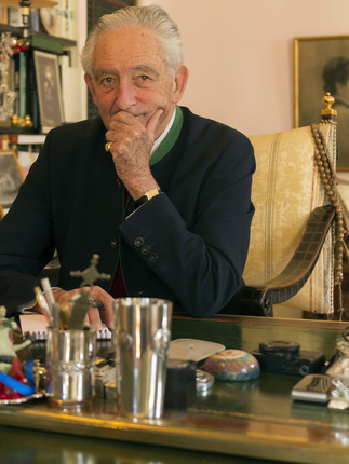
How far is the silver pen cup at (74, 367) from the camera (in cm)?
107.4
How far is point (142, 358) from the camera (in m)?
1.012
